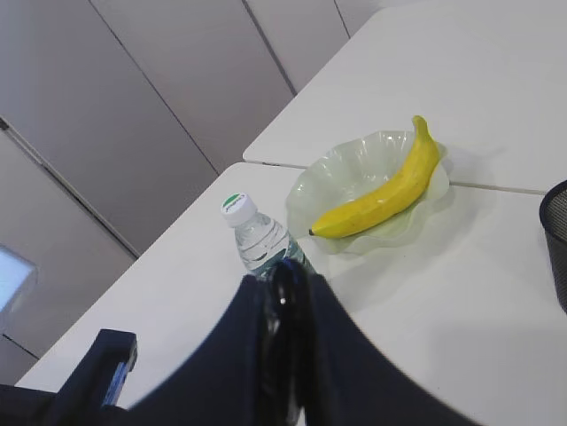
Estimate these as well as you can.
As far as I can tell, the surface at (80, 295) is 1249 mm from the camera.
As far as I can tell, the surface at (397, 89) is 804 mm from the camera.
As far as I can tell, the banana at (390, 194) is 546 mm from the camera.
As far as I can tell, the surface at (367, 318) is 473 mm from the camera.
